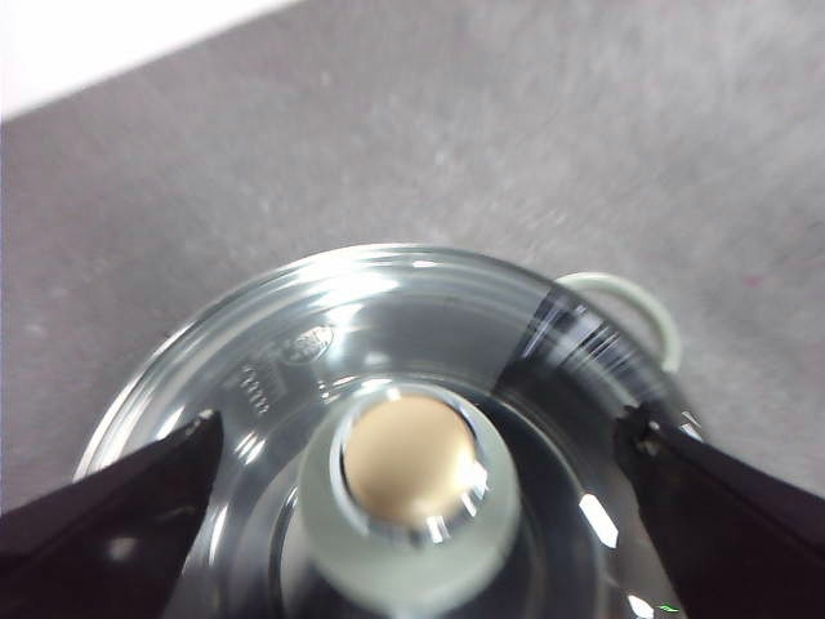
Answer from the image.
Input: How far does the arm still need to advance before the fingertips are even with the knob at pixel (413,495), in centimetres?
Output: 2.4
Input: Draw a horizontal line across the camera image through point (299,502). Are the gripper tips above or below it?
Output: above
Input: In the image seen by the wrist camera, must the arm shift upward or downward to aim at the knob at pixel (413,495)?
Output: down
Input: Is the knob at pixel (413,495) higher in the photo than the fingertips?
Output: no
